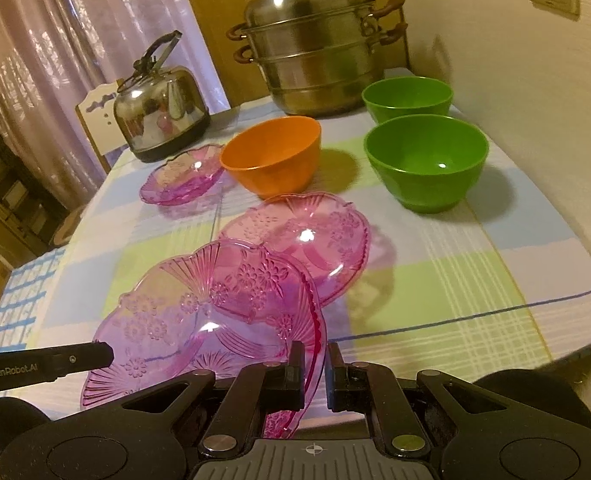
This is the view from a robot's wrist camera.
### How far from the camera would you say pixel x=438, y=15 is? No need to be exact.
roughly 48 cm

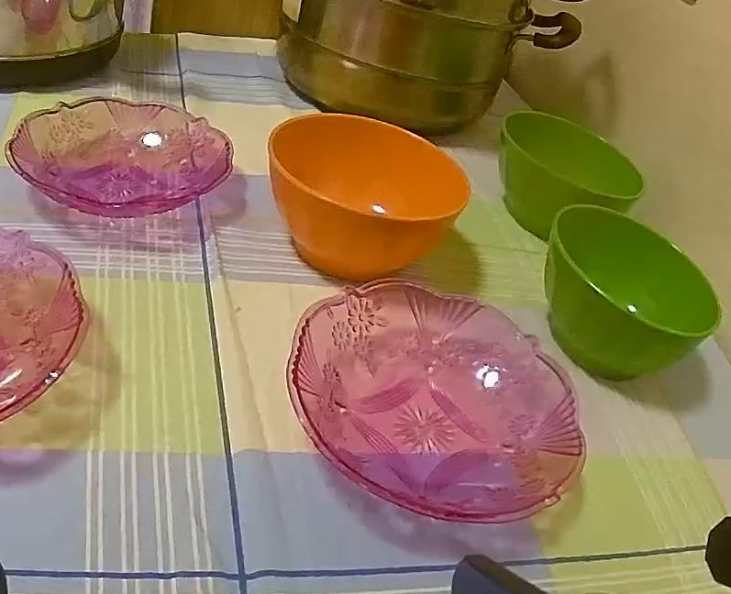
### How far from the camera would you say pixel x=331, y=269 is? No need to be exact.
roughly 49 cm

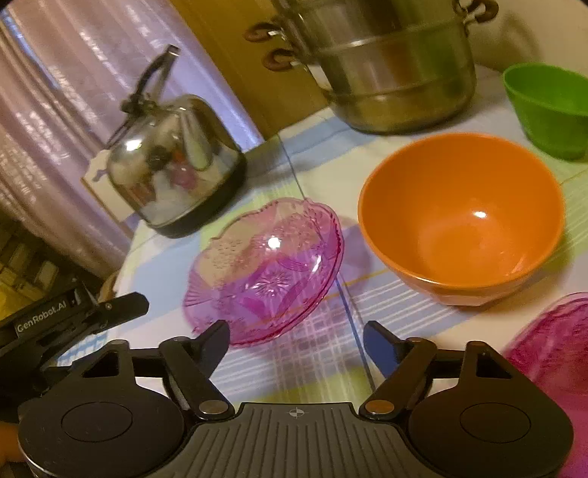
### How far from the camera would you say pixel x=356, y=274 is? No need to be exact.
roughly 26 cm

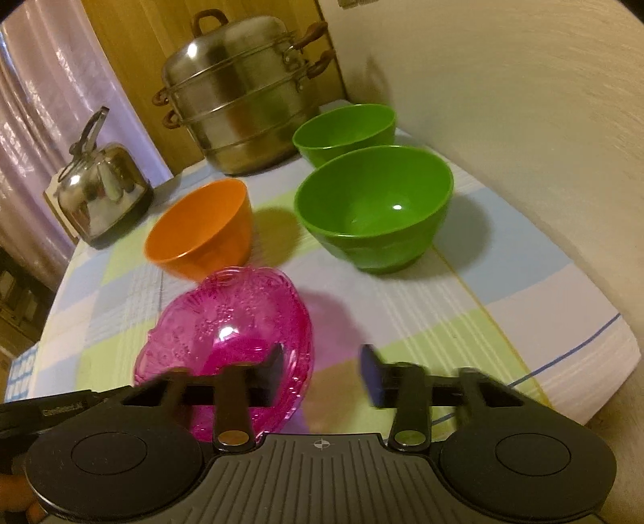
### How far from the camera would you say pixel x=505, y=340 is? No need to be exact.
roughly 21 cm

